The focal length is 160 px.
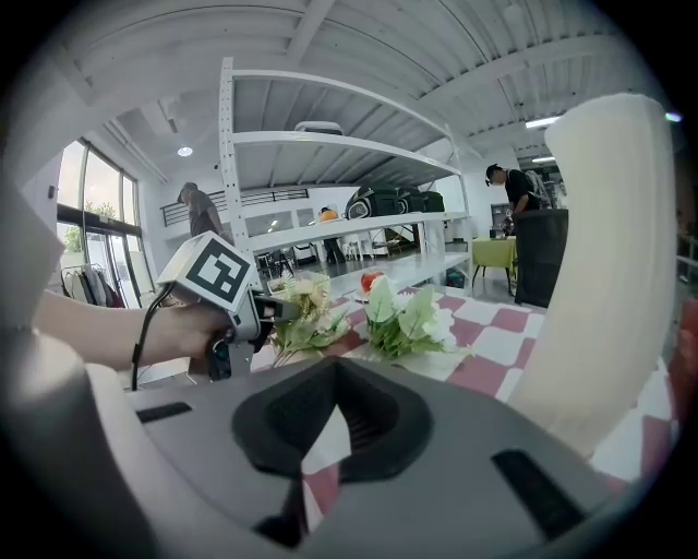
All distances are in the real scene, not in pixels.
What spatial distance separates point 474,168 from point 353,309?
538.0 cm

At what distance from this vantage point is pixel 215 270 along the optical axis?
14.0cm

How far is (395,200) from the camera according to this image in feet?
3.359

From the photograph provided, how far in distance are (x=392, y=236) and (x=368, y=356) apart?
13.188ft

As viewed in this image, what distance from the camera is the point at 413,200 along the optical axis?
3.859 ft

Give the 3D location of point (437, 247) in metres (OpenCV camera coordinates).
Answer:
(1.212, -0.383, 1.859)

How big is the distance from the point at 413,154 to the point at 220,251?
1.261 meters

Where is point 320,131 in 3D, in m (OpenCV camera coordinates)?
(-0.116, -0.836, 0.753)

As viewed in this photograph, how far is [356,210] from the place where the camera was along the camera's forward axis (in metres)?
1.020

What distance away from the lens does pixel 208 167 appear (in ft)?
13.000

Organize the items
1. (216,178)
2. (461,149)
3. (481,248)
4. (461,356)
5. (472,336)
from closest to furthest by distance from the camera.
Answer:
(461,356) < (472,336) < (481,248) < (461,149) < (216,178)

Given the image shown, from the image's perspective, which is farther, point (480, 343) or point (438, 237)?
point (438, 237)

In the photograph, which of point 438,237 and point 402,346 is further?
point 438,237

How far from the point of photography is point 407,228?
4430 mm

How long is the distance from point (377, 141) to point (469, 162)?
404.4 cm

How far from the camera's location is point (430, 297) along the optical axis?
0.197 meters

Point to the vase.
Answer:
(599,274)

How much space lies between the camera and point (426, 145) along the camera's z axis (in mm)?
1415
